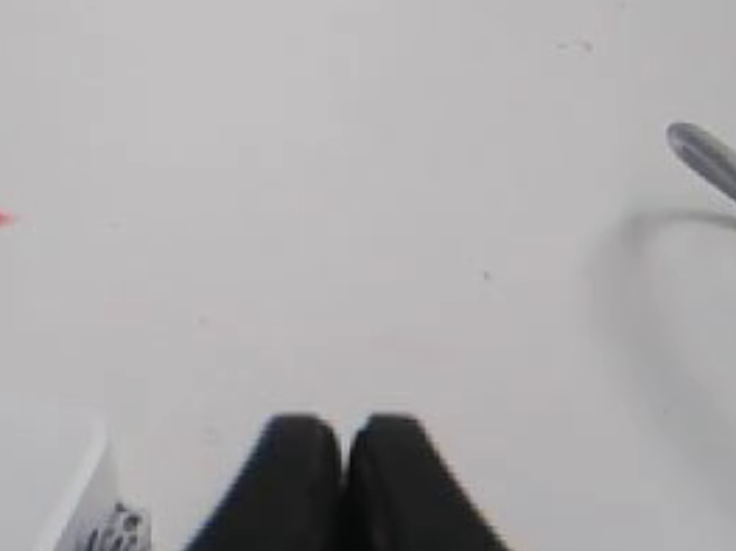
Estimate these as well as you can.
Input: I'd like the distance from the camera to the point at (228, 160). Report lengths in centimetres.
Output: The camera is 50.2 cm from the point at (228, 160).
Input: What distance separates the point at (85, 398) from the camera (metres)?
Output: Roughly 0.397 m.
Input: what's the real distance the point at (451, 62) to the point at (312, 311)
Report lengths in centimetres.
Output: My estimate is 17.6 cm.
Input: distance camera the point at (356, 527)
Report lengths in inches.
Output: Somewhere near 3.9 in.
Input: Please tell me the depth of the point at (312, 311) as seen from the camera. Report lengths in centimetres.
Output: 43.2 cm, roughly.
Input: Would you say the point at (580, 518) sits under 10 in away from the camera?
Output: Nope
